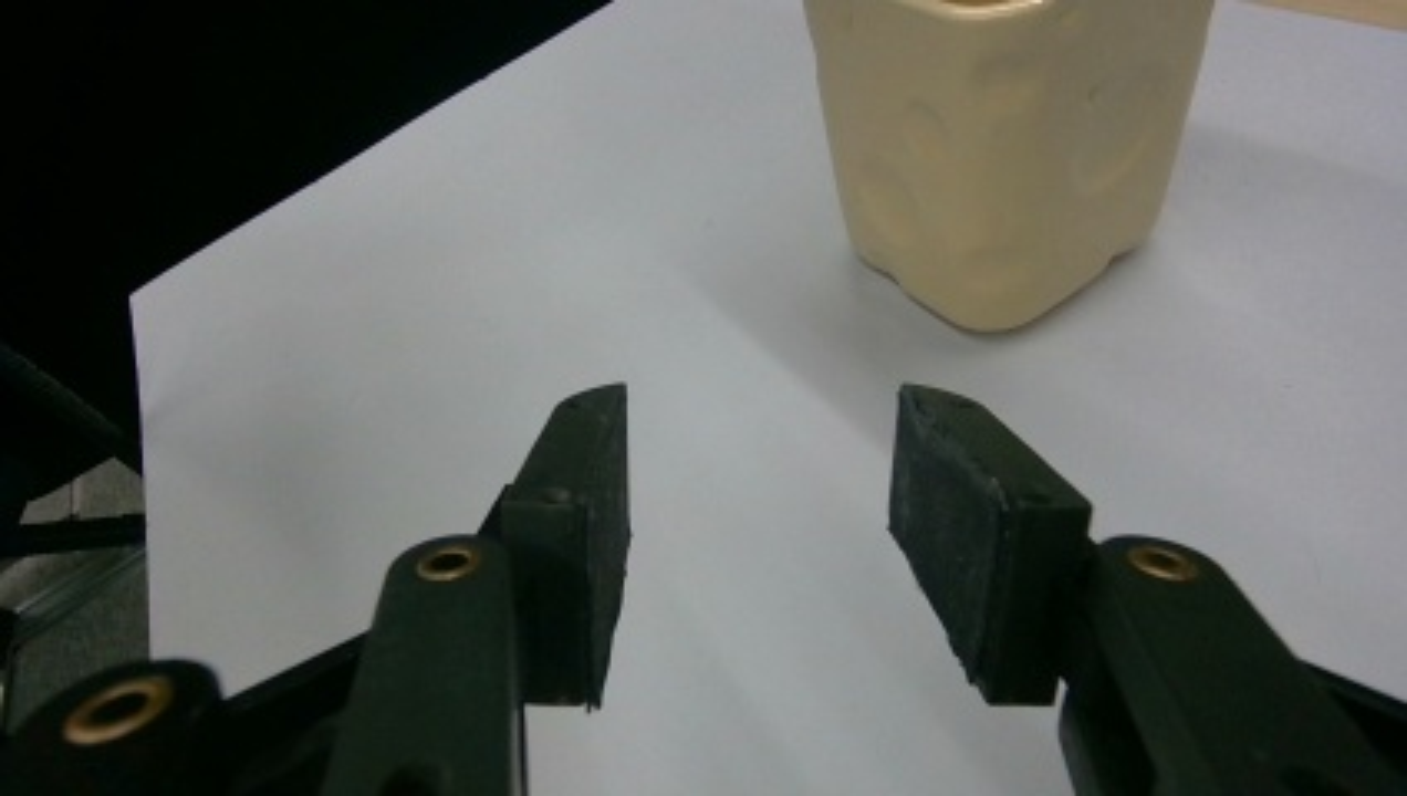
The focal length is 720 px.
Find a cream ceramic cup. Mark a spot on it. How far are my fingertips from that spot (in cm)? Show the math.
Where the fingertips would meet: at (758, 452), depth ≈ 11.2 cm
Cream ceramic cup: at (1003, 104), depth ≈ 16.2 cm
Ahead = object depth − fingertip depth = 16.2 − 11.2 = 5.0 cm
Right of the fingertips ≈ 5.9 cm
Down from the fingertips ≈ -7.5 cm
Straight-line distance = √(ahead² + right² + down²) = √(5.0² + 5.9² + (-7.5)²) = 10.8 cm
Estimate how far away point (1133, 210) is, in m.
0.211
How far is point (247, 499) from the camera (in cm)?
29.2
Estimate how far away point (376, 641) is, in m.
0.061
